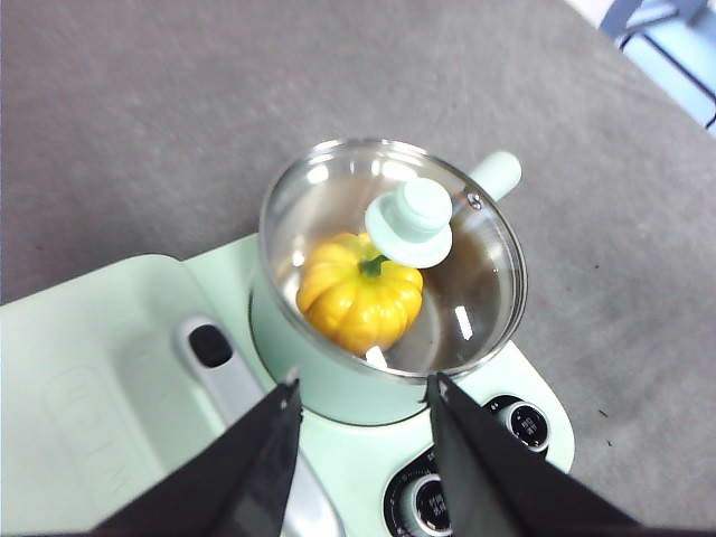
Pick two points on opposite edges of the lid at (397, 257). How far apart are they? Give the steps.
Real size ≈ 15.5 cm
Edge pixels: (260, 223), (525, 290)
Size in pixels = √((525 - 260)² + (290 - 223)²) = 273 px
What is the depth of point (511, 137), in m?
0.61
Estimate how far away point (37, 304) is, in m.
0.27
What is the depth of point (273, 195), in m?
0.28
